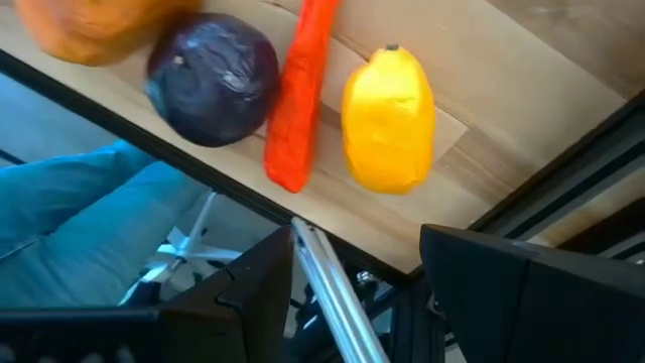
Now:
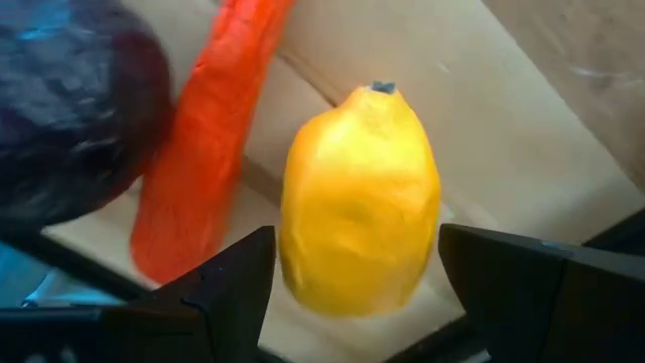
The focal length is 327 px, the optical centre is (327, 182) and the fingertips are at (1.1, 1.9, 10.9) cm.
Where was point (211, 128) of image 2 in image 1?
[300, 86]
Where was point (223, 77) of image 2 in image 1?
[304, 56]
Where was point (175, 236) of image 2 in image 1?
[287, 153]
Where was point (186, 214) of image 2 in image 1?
[292, 138]
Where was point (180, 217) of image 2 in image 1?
[289, 141]
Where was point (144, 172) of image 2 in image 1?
[268, 118]
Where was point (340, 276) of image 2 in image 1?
[376, 158]
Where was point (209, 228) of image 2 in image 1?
[305, 145]
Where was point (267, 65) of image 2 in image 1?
[327, 44]
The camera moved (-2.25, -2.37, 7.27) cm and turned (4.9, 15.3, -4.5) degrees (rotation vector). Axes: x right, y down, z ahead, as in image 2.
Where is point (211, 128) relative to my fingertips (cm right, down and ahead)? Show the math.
In image 1: (300, 86)
Lens distortion: small
With the camera's turn undone = (300, 86) rotated by (-4.9, -15.3, 4.5) degrees = (217, 106)
Shift in y = 106 - 128 = -22 px
Pixels from centre = 106 - 182 = -76 px
Depth = (focal length * move down - pixels from centre * move ahead) / shift = (327 * (-2.37) - (-76) * 7.27) / (-22) = (-774.99 - (-552.52)) / (-22) = -222.47 / (-22) = 10.1 cm
Right of the camera = (x - centre x) * depth / focal length = (211 - 327) * 10.1 / 327 = -3.6 cm
Down from the camera = (y - centre y) * depth / focal length = (128 - 182) * 10.1 / 327 = -1.7 cm
From the fingertips = (right, down, depth) - fingertips = (-3.6, -1.7, 10.1) - (1.1, 1.9, 10.9) = (-4.7, -3.6, -0.8) cm
Would closing now pinch that exact spot? no
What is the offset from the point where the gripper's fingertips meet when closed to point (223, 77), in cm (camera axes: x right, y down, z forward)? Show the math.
In image 1: (304, 56)
Lens distortion: small
With the camera's turn undone = (304, 56) rotated by (-4.9, -15.3, 4.5) degrees = (224, 77)
Shift in x = 224 - 223 = 1 px, too small to triangulate
Depth by eye: about 9.0 cm
Right of the camera = (x - centre x) * depth / focal length = (223 - 327) * 9.0 / 327 = -2.9 cm
Down from the camera = (y - centre y) * depth / focal length = (77 - 182) * 9.0 / 327 = -2.9 cm
From the fingertips = (right, down, depth) - fingertips = (-2.9, -2.9, 9.0) - (1.1, 1.9, 10.9) = (-4.0, -4.8, -1.9) cm
Would closing now pinch that exact spot? no
